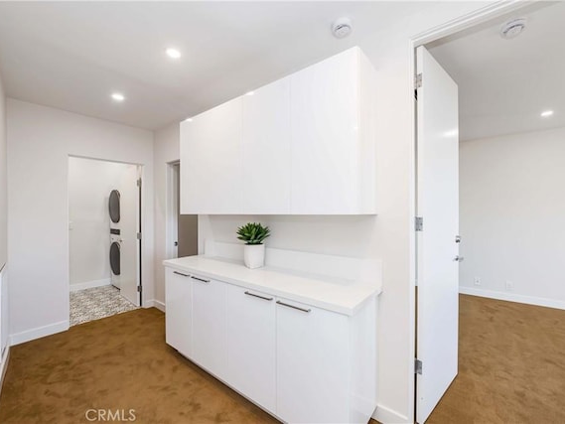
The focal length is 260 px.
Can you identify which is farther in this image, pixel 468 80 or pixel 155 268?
pixel 155 268

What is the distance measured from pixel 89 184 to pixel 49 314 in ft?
8.17

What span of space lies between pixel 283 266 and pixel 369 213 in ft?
3.11

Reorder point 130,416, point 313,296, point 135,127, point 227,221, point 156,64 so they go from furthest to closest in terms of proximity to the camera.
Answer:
point 135,127 → point 227,221 → point 156,64 → point 130,416 → point 313,296

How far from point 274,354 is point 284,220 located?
1050 millimetres

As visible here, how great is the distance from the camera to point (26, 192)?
2.95 meters

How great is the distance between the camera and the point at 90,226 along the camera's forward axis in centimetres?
477

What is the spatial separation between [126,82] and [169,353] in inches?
104

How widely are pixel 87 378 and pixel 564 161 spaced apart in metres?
6.10

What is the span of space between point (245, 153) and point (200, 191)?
2.32 feet

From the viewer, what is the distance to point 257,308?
175 cm

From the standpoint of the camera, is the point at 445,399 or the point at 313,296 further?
the point at 445,399

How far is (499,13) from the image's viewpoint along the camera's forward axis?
132 centimetres

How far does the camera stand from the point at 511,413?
5.53ft

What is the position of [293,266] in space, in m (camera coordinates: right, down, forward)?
(0.10, 0.47, 2.18)

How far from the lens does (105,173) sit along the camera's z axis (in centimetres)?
485

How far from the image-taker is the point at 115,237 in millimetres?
4670

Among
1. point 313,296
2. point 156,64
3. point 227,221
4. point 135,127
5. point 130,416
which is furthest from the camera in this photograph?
point 135,127

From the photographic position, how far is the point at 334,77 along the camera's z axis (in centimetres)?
153

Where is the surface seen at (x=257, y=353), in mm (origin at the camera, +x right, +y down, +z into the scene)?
(-163, 959, 1734)

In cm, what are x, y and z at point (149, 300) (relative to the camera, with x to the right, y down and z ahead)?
(-194, 130, 384)

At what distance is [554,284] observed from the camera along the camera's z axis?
3496 mm

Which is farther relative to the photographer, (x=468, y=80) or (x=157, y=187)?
(x=157, y=187)
